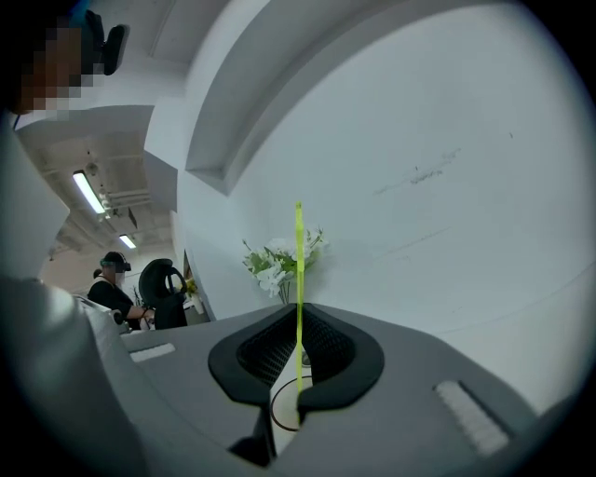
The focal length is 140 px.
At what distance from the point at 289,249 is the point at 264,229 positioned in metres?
0.20

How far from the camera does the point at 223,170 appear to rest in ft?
1.81

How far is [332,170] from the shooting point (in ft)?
0.83

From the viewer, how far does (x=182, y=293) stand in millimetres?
438

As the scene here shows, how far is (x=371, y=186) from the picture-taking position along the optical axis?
8.47 inches

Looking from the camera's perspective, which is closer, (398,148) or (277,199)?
(398,148)

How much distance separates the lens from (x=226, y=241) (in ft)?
1.65

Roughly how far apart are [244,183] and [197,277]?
1.232 feet

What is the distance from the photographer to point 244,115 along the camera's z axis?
1.196 feet

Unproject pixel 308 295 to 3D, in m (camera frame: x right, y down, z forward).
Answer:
(0.025, 0.158, 0.355)

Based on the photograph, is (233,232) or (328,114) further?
(233,232)

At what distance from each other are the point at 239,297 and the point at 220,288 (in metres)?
0.08

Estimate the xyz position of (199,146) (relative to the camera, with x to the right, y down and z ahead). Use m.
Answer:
(-0.360, -0.324, 0.396)

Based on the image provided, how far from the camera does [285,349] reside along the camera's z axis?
7.9 cm

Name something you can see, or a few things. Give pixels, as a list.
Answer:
- star stick [300, 270]

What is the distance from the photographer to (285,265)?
24.2 centimetres

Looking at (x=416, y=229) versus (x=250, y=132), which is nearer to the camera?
(x=416, y=229)

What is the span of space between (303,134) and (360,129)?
0.13 metres
